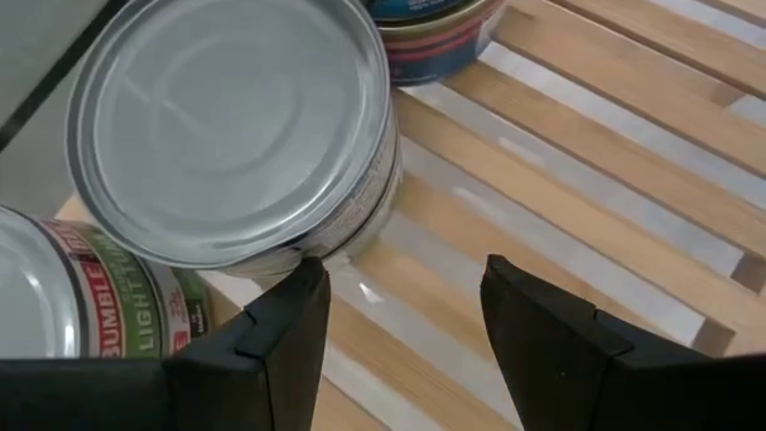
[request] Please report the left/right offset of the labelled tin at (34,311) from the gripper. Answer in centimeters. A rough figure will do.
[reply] left: 9 centimeters
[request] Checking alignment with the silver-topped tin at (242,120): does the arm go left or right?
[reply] left
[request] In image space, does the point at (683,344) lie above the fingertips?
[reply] no
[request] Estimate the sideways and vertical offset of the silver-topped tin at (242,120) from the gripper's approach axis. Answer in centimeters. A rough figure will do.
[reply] left: 4 centimeters, then up: 4 centimeters
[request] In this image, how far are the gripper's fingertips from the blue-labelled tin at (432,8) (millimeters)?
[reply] 79 millimeters
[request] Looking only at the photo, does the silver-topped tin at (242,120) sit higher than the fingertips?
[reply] yes
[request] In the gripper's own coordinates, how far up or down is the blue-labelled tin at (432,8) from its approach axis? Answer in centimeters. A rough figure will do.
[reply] up: 7 centimeters
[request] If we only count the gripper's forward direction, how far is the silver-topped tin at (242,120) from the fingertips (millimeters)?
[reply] 12 millimeters
